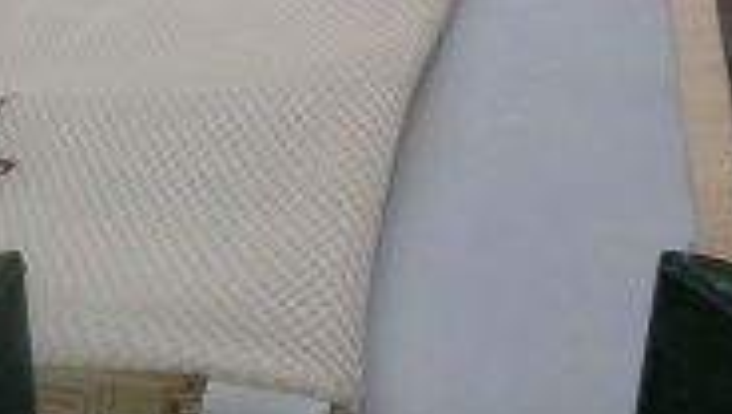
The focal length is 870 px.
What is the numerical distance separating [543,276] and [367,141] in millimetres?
67

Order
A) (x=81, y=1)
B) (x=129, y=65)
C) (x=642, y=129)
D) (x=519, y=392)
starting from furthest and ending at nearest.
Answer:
(x=81, y=1)
(x=129, y=65)
(x=642, y=129)
(x=519, y=392)

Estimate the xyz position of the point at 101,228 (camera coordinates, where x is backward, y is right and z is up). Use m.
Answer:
(-0.232, -0.072, -0.006)

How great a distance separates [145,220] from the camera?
0.760 ft

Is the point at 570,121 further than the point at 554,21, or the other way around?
the point at 554,21

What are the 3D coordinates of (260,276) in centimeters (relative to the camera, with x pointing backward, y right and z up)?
(-20.6, -2.6, -1.7)

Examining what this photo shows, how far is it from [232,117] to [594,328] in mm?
131

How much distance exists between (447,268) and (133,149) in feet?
0.352

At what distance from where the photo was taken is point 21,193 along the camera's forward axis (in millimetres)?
246

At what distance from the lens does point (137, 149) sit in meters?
0.258

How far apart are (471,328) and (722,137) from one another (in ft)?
0.342

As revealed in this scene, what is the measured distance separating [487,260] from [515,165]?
0.132 ft

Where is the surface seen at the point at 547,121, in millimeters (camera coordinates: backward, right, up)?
(-256, 51, 24)

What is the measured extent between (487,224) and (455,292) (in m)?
0.026

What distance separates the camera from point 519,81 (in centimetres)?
27.4

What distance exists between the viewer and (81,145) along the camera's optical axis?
0.262 metres

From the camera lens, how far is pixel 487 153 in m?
0.246

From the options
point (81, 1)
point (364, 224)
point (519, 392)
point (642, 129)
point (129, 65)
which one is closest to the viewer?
point (519, 392)

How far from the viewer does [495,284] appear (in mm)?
203

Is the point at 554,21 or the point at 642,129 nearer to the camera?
the point at 642,129

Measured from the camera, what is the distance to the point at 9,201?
0.244 meters

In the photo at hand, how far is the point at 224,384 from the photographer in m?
0.165

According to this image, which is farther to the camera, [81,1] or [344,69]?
[81,1]
